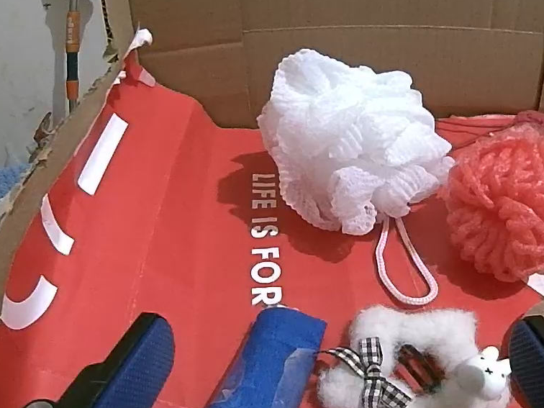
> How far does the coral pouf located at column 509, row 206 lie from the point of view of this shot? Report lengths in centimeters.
Looks like 16.1 centimeters.
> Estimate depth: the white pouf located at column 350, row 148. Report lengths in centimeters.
17.5 centimeters, roughly.
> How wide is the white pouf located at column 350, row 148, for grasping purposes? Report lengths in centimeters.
Maybe 7.6 centimeters.
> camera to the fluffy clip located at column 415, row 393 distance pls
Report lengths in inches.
Close to 5.1 inches.
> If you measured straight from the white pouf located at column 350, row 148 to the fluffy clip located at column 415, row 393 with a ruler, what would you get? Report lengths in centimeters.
Straight line: 9.5 centimeters.
